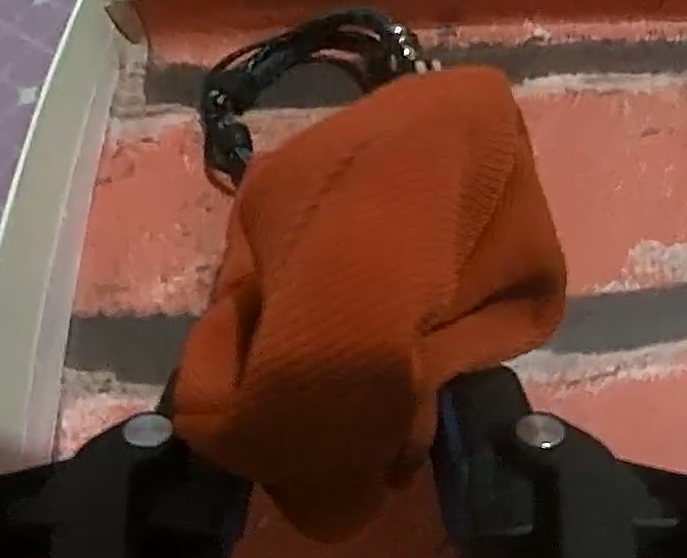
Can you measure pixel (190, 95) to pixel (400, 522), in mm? 133 mm
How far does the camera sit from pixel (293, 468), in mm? 80 mm
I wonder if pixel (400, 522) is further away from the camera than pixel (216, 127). No
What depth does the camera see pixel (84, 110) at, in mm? 165 mm
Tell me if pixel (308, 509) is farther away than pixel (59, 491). Yes
